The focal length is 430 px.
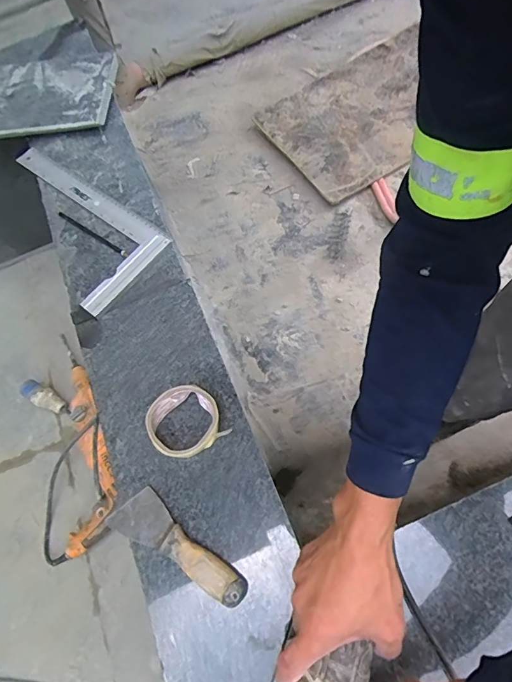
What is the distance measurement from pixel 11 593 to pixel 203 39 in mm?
2048

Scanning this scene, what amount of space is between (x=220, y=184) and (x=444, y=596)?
4.610 ft

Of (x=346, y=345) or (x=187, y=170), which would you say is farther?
(x=187, y=170)

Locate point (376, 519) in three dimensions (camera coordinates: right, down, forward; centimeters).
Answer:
(10.0, 14.7, 35.5)

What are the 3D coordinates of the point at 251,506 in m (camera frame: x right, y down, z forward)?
(-0.005, 0.192, 0.500)

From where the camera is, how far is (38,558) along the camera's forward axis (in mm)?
924

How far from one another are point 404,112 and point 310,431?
1.163m

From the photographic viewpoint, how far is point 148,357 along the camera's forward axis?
0.591 m

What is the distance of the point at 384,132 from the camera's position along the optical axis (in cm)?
145.4

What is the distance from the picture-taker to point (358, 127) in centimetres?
147.9

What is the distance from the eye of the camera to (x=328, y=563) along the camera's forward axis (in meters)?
0.376

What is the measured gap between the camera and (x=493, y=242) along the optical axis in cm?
31.3

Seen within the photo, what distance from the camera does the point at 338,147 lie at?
1.459 meters

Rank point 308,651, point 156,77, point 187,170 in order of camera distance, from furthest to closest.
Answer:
1. point 156,77
2. point 187,170
3. point 308,651

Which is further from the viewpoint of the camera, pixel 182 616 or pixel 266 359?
pixel 266 359

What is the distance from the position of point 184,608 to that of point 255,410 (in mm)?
692

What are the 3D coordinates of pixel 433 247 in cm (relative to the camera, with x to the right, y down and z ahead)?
(13.4, -7.1, 32.2)

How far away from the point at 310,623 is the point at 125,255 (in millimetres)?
536

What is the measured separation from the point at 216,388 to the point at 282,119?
4.292 feet

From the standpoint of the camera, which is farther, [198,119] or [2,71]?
[198,119]

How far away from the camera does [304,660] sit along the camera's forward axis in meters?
0.367

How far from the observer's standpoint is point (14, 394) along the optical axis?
1.085m

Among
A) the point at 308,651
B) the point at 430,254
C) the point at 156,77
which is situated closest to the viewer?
the point at 430,254
